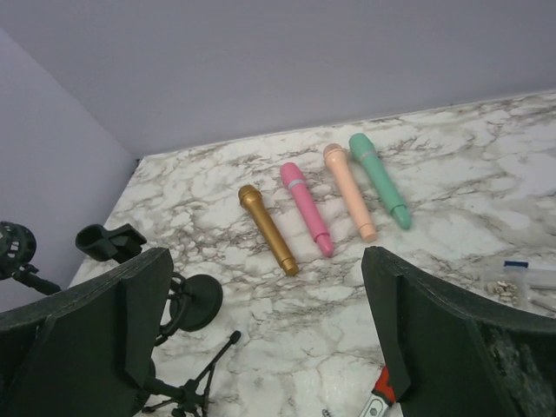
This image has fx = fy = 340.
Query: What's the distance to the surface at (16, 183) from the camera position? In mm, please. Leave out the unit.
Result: 777
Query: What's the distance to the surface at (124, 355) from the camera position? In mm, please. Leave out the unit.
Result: 103
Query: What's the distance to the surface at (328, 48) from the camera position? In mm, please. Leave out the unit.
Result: 664
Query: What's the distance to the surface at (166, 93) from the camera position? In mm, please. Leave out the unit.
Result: 841
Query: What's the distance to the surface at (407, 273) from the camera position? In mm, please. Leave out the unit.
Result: 105
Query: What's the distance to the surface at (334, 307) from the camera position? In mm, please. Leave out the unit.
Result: 541
